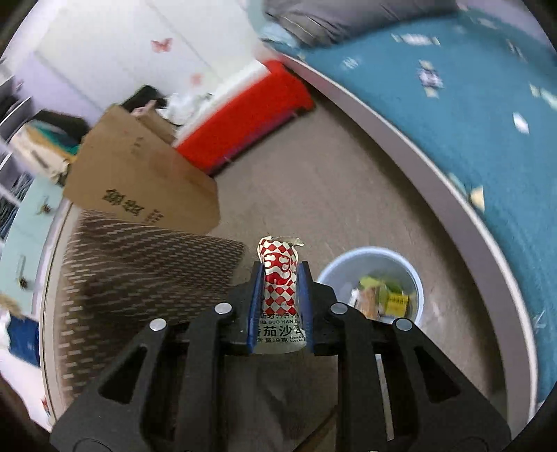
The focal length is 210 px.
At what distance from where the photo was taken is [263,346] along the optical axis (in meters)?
0.10

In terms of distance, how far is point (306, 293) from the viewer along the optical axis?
8.9 centimetres

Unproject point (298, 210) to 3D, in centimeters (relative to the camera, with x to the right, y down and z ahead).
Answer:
(7.9, -1.6, 91.6)

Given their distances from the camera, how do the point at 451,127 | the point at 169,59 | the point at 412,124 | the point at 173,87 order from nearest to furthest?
the point at 451,127 < the point at 412,124 < the point at 169,59 < the point at 173,87

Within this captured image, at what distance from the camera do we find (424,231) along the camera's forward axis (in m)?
0.60

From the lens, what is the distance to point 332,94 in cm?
63.2

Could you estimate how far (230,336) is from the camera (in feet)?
0.21

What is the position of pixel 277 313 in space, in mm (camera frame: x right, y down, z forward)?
(-1, 50, 101)

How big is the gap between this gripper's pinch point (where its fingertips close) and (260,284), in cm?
3.4

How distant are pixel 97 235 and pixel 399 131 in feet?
1.73

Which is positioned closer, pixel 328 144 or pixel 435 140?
pixel 435 140

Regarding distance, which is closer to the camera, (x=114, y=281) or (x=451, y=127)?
(x=114, y=281)

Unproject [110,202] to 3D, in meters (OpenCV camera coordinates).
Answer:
(-0.828, -0.060, 0.811)

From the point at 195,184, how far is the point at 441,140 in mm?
1098

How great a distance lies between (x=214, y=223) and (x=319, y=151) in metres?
0.67

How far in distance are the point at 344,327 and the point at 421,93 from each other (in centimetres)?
49.5

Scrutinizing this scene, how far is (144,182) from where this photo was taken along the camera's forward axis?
826 millimetres

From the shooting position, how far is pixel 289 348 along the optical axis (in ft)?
0.32

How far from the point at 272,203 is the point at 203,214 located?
374 millimetres

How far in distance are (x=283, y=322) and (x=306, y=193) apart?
0.86 meters

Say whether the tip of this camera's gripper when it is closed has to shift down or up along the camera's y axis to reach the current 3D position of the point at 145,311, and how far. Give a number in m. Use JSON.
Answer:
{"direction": "down", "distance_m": 0.062}

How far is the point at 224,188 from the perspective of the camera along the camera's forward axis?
4.160 feet

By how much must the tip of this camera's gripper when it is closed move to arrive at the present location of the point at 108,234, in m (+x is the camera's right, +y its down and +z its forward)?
(-0.217, -0.011, 0.077)

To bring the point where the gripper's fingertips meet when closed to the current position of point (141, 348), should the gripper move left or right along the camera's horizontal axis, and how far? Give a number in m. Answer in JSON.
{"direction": "left", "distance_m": 0.049}

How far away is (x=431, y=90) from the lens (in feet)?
1.05

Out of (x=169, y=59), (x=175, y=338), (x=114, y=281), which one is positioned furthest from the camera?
(x=169, y=59)

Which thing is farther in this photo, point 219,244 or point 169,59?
point 169,59
